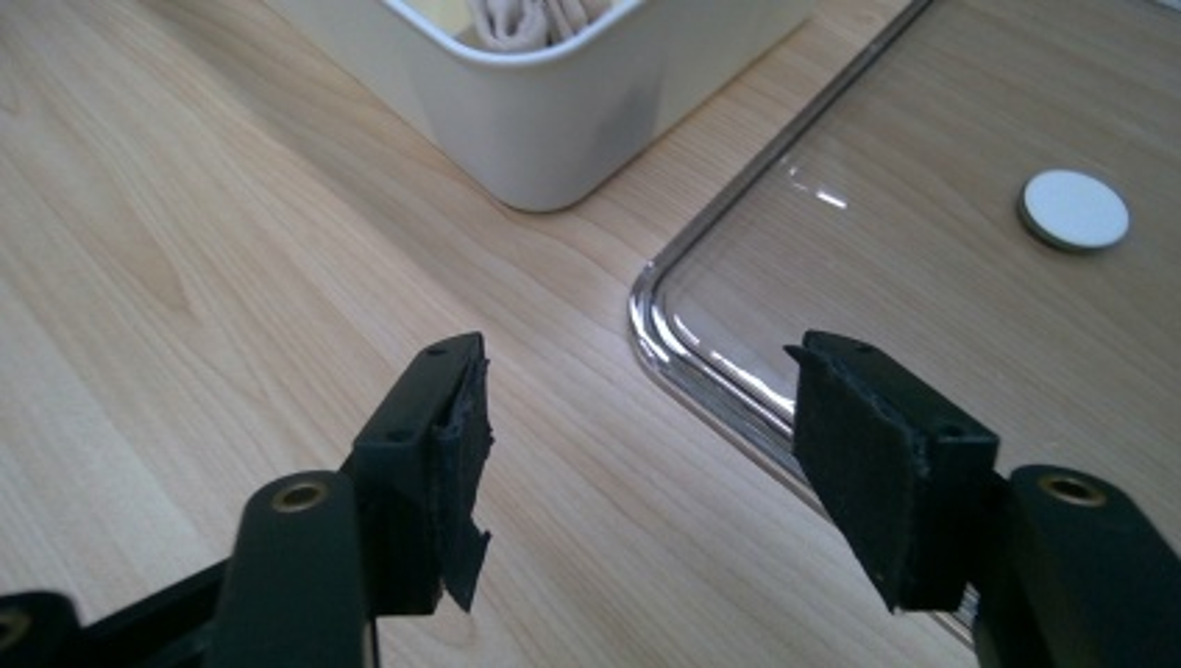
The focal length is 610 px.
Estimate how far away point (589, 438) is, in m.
0.192
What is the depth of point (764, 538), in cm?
17.7
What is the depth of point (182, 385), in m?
0.203
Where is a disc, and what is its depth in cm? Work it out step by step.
Position in the image: (1070, 207)
Edges: (1020, 211), (1129, 211)
Size in pixels = 1129 − 1020 = 109 px
Physical size ≈ 3.8 cm
Depth = focal length × physical size ÷ size in pixels = 610 × 3.8 ÷ 109 = 21.3 cm
